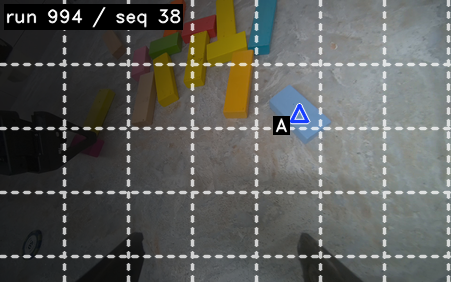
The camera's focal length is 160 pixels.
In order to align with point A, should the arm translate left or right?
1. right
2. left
1
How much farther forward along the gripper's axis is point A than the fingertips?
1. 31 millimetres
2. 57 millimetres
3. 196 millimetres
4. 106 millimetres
4
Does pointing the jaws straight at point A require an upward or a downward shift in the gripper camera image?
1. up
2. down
1
